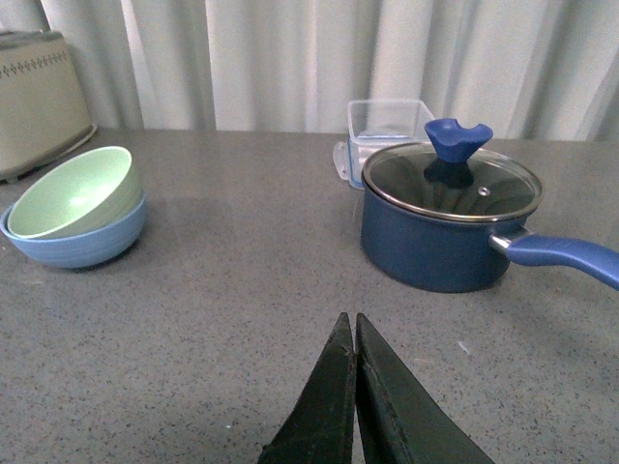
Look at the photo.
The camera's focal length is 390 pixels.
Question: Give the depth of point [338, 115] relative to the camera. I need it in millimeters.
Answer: 734

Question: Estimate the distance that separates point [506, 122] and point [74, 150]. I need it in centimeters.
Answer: 79.1

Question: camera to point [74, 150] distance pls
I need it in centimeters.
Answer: 67.9

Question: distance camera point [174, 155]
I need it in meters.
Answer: 0.660

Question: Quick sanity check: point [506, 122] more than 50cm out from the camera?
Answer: Yes

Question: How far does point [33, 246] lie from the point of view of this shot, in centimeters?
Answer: 34.9

